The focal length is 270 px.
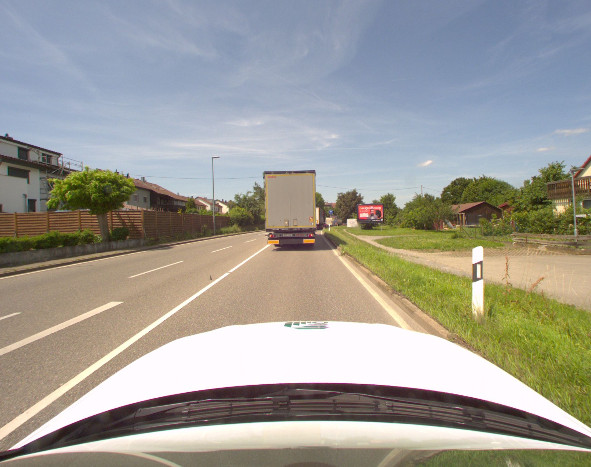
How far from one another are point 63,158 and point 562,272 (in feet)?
133

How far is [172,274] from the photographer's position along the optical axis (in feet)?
26.2

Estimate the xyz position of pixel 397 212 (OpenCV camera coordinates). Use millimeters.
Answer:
(26939, -5406, 69783)

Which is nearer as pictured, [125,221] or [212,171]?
[125,221]

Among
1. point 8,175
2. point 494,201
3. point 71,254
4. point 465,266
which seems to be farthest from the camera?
point 494,201

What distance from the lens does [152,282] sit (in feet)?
22.8

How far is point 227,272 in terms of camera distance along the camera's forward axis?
26.6 feet

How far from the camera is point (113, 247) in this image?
47.4 feet

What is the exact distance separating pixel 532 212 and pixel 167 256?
90.6ft

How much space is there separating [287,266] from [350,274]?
2353 millimetres

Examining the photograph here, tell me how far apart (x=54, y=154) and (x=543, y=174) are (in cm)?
5022

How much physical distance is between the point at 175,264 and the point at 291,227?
5626 millimetres

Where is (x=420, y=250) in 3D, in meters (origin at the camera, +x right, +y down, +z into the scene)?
(7.58, 0.98, 16.17)

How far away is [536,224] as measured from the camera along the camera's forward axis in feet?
69.9

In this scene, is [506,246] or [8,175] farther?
[8,175]

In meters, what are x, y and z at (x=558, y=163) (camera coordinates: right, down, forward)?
(25.82, -6.79, 25.36)

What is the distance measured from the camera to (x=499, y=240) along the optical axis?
719 inches

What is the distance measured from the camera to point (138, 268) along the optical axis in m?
9.25

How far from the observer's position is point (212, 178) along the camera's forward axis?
27.9 meters

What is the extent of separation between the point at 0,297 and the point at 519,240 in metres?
22.9

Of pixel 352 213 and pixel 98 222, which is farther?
pixel 352 213

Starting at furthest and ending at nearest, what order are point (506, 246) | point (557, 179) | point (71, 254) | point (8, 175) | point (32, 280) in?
point (557, 179), point (8, 175), point (506, 246), point (71, 254), point (32, 280)

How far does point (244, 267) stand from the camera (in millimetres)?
9157
